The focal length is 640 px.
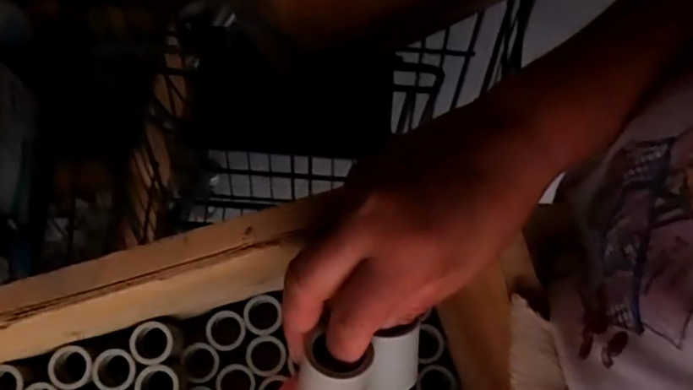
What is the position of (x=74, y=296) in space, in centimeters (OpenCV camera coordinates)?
(-13.0, 4.9, 30.4)

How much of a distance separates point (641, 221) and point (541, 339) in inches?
2.97

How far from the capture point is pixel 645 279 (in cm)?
23.8

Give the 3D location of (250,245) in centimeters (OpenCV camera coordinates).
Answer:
(-4.7, 2.5, 31.3)

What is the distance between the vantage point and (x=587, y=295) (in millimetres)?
287

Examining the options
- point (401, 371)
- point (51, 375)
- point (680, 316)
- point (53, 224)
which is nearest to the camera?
point (680, 316)

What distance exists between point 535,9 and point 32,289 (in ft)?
1.64

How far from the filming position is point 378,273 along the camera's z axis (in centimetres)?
26.2

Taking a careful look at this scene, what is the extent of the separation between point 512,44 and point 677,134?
42.8 cm

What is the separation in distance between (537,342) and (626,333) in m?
0.06

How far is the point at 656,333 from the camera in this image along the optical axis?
224 millimetres

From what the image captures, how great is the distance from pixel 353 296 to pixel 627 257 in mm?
111

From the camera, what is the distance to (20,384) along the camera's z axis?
0.47 metres

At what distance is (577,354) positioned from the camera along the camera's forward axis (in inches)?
10.44

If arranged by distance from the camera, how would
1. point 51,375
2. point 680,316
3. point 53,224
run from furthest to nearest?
point 53,224 → point 51,375 → point 680,316

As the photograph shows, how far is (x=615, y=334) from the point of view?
24.5 cm

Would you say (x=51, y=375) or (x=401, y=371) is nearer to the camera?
(x=401, y=371)

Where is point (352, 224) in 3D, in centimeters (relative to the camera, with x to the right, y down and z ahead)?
(0.3, 1.2, 26.5)

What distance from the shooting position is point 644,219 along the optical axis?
0.25 m

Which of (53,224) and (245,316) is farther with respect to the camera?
(53,224)

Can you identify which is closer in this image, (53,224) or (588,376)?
(588,376)

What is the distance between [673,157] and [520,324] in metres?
0.10

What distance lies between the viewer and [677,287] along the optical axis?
222mm
